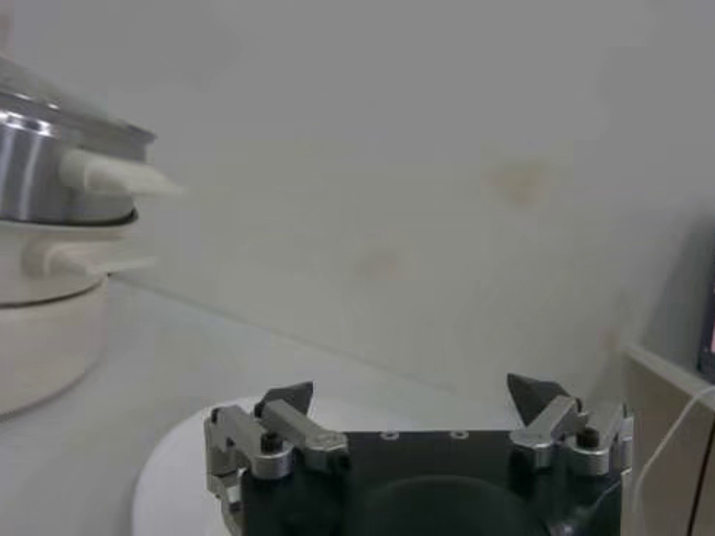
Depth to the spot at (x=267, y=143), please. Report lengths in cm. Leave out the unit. 66.9
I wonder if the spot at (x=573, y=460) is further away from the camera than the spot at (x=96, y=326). No.
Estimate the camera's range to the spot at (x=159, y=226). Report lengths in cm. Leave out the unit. 68.5
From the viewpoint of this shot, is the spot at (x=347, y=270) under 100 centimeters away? Yes.
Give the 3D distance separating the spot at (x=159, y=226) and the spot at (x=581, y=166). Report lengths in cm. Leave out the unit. 59.7
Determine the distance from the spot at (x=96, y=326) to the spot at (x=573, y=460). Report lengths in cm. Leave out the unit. 39.8
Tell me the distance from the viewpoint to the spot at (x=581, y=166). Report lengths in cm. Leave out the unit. 65.8
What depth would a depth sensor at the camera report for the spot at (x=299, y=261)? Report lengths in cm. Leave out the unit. 68.8
